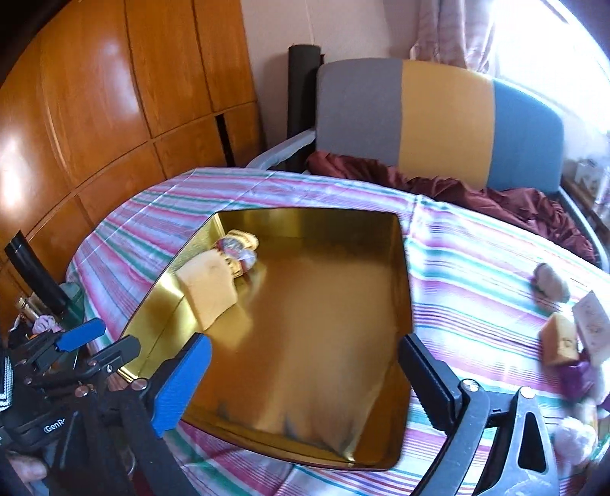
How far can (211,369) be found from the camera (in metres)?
0.212

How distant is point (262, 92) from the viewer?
1.126 metres

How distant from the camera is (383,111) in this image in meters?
0.737

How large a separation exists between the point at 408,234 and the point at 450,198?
17.2cm

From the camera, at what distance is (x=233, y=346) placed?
0.230m

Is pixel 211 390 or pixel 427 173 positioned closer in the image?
pixel 211 390

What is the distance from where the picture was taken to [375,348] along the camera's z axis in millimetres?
210

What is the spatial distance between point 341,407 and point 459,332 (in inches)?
5.77

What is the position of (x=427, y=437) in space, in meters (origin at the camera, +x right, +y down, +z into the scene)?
(0.105, 0.145, 0.136)

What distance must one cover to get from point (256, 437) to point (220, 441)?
3.4 cm

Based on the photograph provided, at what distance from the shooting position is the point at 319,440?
0.155 meters

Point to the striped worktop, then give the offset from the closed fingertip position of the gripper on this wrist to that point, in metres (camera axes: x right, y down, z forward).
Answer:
(457, 267), offset (0.208, -0.035, 0.139)

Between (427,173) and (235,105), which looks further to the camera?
(235,105)

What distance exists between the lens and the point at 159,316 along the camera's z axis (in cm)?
24.1

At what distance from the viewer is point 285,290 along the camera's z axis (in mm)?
277

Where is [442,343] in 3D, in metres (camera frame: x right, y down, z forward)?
(0.141, 0.079, 0.199)

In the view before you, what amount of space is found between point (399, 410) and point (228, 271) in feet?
0.705

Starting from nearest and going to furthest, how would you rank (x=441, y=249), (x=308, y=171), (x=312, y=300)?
(x=312, y=300) < (x=441, y=249) < (x=308, y=171)
